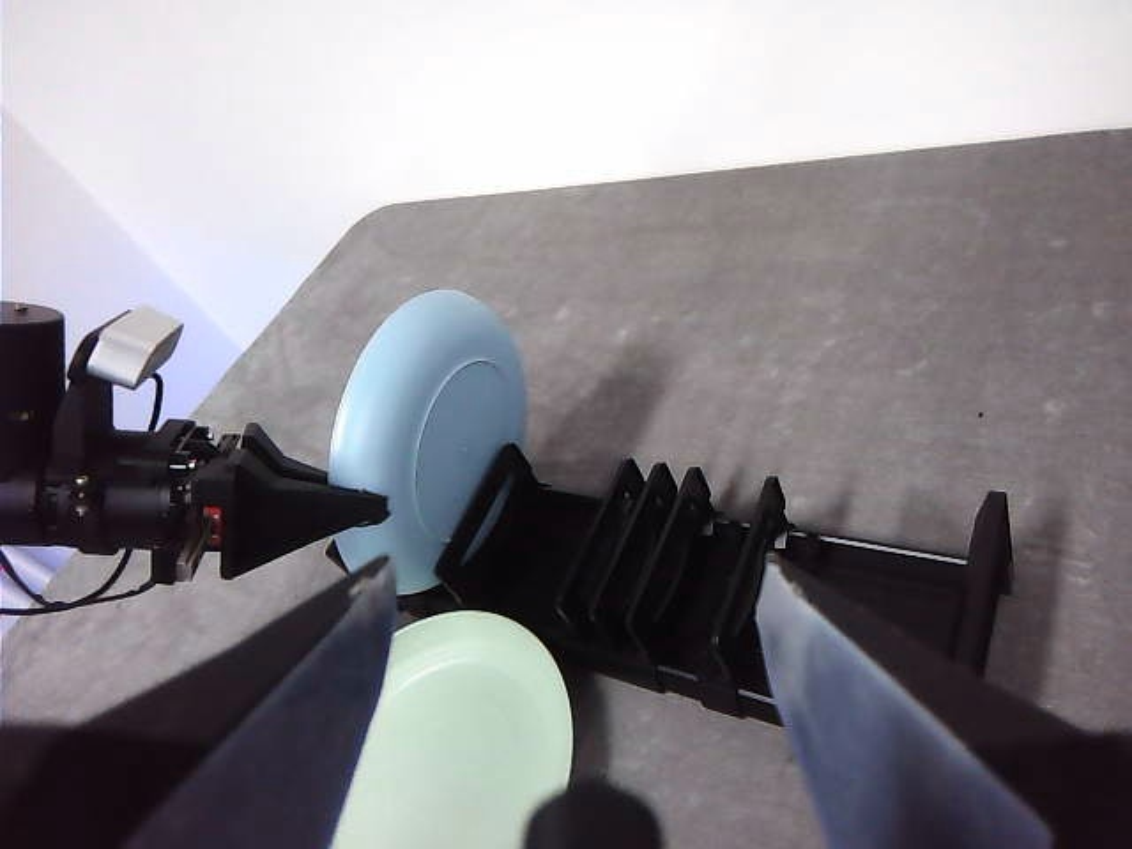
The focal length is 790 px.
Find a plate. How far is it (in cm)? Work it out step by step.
Location: (434, 398)
Endpoints: (344, 560), (492, 313)
Span in pixels = √((492 − 344)² + (560 − 313)²) = 288 px
Physical span ≈ 18.1 cm
Depth = focal length × physical span ÷ span in pixels = 790 × 18.1 ÷ 288 = 49.6 cm
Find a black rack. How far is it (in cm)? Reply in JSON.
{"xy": [634, 582], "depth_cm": 44.3}
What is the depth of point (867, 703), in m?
0.095
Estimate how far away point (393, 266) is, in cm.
94.9
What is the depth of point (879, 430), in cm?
52.5
